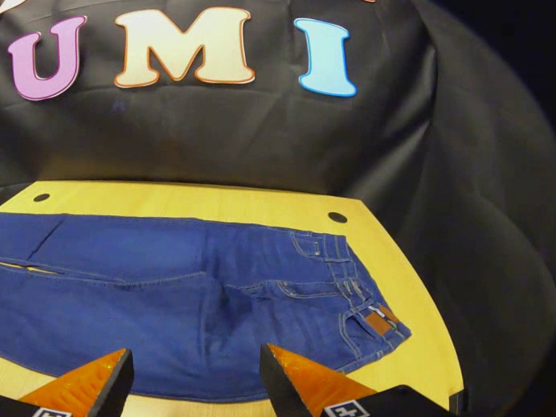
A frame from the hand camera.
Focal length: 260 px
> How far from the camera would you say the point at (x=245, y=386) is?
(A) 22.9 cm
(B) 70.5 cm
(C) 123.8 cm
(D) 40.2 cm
A
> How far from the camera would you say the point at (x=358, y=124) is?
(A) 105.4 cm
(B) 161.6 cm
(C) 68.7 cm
C
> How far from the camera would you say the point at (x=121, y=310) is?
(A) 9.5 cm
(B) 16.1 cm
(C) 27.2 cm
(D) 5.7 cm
C
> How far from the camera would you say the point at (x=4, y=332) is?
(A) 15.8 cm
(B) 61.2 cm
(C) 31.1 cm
A
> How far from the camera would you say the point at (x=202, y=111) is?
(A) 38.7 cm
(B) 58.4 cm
B
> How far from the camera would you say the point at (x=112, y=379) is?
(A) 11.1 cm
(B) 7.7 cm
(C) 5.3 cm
B
